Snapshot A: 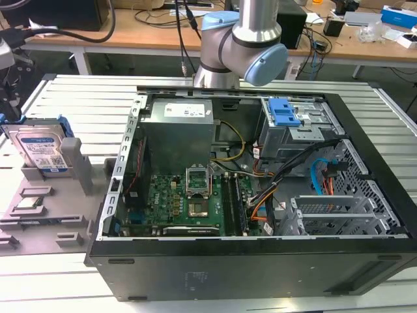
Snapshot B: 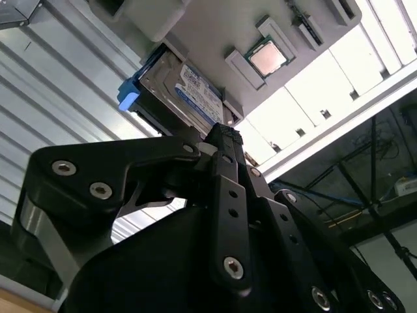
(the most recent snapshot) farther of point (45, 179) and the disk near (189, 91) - the disk near (189, 91)
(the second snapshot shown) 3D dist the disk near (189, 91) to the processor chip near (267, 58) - 115 mm
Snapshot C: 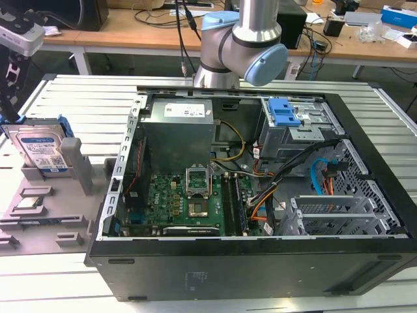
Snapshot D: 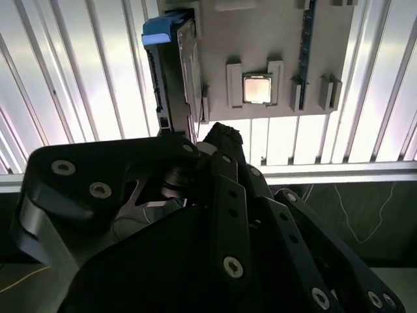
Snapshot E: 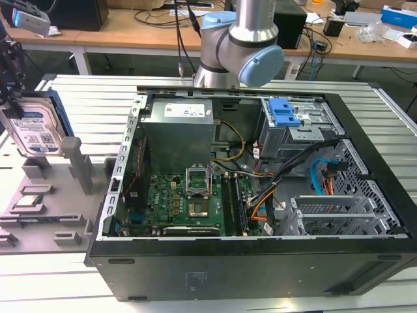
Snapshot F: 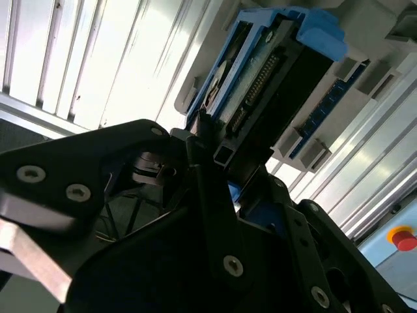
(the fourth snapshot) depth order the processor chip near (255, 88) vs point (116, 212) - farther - the processor chip near (255, 88)
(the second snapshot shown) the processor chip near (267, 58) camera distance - 291 mm
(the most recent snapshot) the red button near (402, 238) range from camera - 367 mm
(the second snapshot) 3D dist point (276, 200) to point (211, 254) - 60 mm
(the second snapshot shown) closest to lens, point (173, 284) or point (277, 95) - point (173, 284)
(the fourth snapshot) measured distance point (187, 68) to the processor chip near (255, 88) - 148 mm
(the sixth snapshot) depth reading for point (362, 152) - 356 mm
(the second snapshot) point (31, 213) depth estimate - 73 mm
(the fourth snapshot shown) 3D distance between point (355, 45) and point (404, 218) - 1581 mm
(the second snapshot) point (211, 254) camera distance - 65 mm
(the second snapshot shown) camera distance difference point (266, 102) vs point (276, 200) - 221 mm
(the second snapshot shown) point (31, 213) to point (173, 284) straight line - 46 mm
